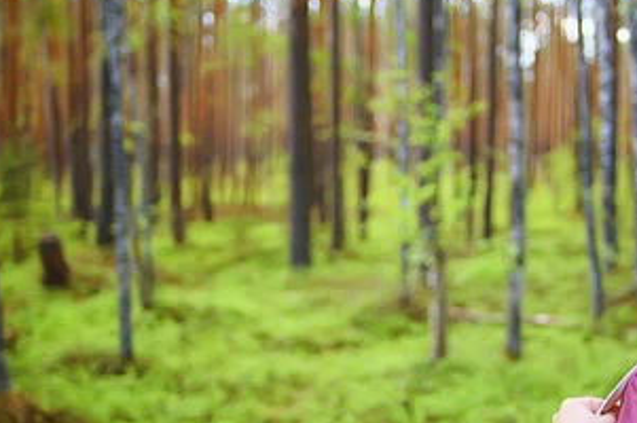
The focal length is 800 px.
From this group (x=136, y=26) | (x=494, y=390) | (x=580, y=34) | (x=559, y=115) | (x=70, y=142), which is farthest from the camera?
(x=559, y=115)

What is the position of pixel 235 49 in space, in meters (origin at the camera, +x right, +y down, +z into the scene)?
(-3.39, -6.78, 34.58)

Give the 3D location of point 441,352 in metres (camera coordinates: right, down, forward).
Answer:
(1.67, 1.92, 10.66)

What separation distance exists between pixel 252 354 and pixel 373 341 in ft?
6.18

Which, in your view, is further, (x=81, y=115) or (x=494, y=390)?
(x=81, y=115)

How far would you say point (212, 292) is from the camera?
51.0 feet

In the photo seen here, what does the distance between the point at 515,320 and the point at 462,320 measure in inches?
105

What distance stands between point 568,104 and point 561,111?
38 cm

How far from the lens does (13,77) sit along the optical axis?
66.9 feet

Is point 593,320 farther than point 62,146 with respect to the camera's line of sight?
No

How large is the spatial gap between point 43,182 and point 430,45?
15.0 m

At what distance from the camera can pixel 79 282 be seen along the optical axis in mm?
15393

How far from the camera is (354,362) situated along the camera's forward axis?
1073cm

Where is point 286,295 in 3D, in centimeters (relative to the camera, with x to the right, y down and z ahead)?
(-59, 161, 1542)

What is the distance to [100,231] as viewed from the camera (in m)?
19.0

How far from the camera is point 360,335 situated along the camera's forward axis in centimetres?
1240

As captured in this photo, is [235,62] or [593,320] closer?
[593,320]

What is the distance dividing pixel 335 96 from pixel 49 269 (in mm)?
7308

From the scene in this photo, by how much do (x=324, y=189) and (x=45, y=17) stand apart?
28.0 ft

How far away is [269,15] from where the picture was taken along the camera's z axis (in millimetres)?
35405

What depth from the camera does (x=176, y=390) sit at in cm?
986

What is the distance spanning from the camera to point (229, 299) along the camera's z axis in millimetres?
14819

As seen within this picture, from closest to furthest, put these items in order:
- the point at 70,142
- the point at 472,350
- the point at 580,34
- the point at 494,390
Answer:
the point at 494,390, the point at 472,350, the point at 580,34, the point at 70,142
